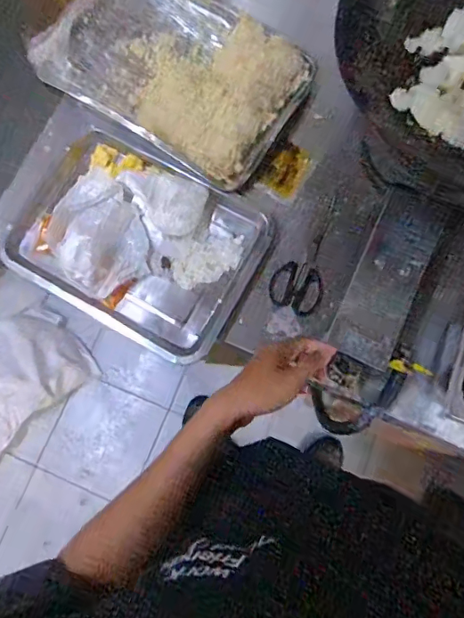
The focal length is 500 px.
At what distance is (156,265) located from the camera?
2.442ft

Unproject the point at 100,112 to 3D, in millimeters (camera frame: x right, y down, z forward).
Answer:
(-209, -312, 763)

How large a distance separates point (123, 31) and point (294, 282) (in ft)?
1.663

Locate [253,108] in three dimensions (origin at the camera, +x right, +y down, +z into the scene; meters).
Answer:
(0.033, -0.309, 0.741)

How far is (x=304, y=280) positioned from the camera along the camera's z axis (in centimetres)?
72.7

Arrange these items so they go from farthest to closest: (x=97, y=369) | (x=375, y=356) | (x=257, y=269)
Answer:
(x=97, y=369) > (x=257, y=269) > (x=375, y=356)

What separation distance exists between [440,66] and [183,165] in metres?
0.379

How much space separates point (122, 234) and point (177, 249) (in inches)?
3.34

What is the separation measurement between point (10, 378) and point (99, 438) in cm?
34.2

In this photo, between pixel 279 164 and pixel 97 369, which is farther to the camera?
pixel 97 369

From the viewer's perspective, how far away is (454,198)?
62.7 cm

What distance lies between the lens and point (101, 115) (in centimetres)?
76.4

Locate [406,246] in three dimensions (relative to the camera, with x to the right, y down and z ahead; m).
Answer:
(0.231, -0.084, 0.652)

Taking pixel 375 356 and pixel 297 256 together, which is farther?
pixel 297 256

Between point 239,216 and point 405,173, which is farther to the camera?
point 239,216

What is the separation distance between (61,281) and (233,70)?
0.423 metres

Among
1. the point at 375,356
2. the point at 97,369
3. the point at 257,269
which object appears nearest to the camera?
the point at 375,356

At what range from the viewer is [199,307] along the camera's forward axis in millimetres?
716

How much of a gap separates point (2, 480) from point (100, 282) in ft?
3.860

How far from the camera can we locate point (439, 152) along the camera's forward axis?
24.68 inches

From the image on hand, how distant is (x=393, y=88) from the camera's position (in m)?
0.627

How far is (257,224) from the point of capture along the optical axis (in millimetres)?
743

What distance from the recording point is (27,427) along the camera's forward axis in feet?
5.240
